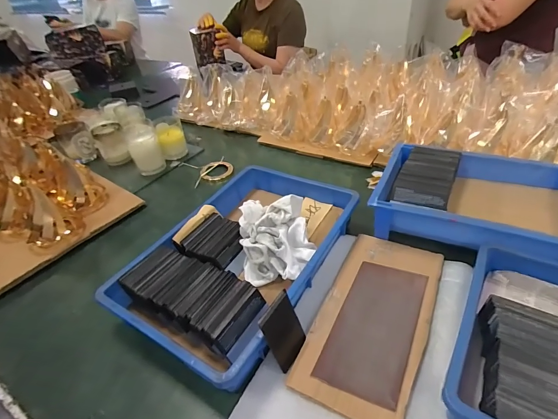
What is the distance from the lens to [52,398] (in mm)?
399

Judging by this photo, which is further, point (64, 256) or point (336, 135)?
point (336, 135)

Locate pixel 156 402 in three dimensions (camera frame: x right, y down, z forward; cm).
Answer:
(-14.6, 23.0, 38.4)

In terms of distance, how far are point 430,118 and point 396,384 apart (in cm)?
56.1

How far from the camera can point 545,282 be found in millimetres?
413

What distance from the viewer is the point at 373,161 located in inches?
28.91

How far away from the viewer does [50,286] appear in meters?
0.527

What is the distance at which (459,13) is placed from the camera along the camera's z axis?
1.011 metres

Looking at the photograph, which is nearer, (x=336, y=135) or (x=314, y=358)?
(x=314, y=358)

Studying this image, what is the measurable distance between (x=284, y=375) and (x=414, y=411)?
5.79 inches

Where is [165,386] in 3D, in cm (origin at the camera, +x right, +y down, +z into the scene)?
(-14.0, 21.8, 39.7)

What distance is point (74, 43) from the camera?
4.168 ft

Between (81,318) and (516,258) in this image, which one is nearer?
(516,258)

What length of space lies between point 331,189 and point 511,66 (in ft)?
1.745

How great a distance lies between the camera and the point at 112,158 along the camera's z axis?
2.614 ft

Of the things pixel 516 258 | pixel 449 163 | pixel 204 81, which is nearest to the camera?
pixel 516 258

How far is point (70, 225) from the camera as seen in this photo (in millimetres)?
594

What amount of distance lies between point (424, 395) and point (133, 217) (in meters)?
0.573

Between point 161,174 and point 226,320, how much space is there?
0.499 m

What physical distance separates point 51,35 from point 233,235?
4.148ft

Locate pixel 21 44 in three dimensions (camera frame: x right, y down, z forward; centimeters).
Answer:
(-102.3, -65.5, 128.9)

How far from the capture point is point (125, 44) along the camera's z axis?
147.8 cm

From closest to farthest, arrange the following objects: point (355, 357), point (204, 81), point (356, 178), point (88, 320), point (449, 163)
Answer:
point (355, 357) < point (88, 320) < point (449, 163) < point (356, 178) < point (204, 81)
